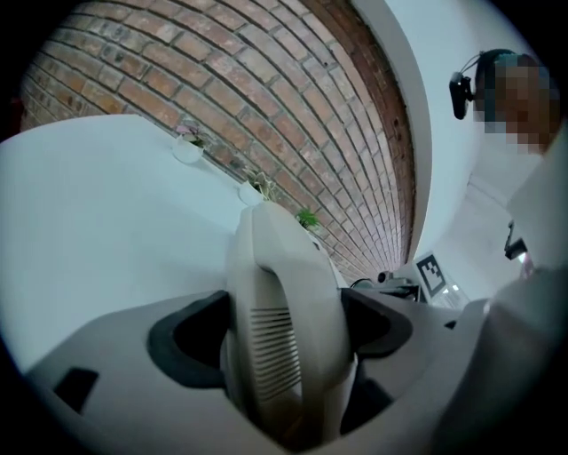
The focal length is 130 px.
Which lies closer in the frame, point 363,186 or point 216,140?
point 216,140

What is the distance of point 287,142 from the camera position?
0.346 metres

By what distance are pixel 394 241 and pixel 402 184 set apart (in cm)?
68.8

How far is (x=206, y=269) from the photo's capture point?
0.393 ft

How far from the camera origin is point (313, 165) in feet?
1.357

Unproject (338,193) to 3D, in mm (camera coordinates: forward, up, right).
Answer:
(515, 133, 217)

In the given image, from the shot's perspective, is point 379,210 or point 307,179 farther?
point 379,210

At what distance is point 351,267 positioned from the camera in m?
1.036

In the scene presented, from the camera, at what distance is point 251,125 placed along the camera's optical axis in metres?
0.293

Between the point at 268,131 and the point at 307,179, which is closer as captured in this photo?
the point at 268,131

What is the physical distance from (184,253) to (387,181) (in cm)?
80.5

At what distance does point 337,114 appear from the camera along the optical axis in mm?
326

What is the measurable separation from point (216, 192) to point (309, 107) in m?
0.337

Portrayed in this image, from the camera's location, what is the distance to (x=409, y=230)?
1063 mm

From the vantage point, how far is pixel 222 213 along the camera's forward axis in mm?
207

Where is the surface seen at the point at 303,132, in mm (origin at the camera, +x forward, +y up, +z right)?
(340, 270, 52)

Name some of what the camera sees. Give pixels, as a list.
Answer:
- handset [284, 303]

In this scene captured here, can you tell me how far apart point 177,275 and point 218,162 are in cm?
32.7
